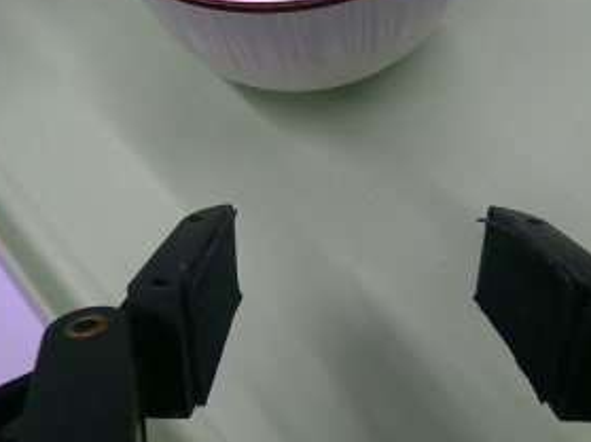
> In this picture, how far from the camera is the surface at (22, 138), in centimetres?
About 19.5 cm.
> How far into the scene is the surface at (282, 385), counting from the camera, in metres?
About 0.143 m.
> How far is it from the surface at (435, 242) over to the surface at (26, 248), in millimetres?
About 148 mm.
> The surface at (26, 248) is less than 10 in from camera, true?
Yes.
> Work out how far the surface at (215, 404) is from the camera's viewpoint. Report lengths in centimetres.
About 14.4 cm.
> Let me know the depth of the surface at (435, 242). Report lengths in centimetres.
About 15.3 cm.
